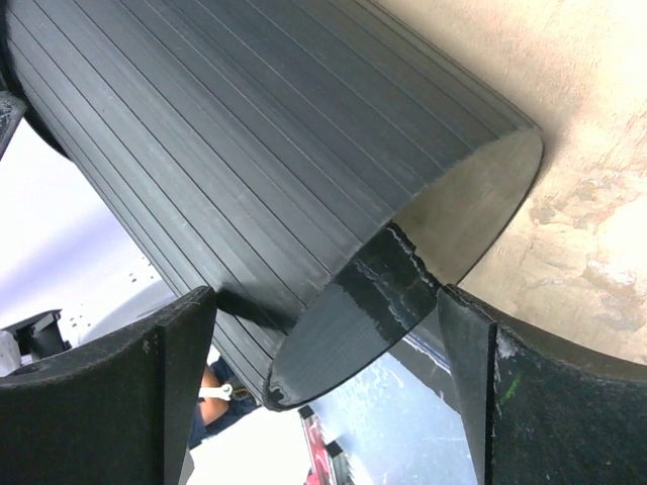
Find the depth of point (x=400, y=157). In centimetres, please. Estimated at 12.3 cm.
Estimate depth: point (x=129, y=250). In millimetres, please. Maybe 808 mm.
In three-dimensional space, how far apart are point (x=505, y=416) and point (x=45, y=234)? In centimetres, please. Best guess: 82.9 cm.
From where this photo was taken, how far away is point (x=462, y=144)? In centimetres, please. I'd estimate 12.2 cm.
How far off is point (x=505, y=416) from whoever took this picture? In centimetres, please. Depth: 9.1 cm.
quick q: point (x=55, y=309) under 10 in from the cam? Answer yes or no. No.
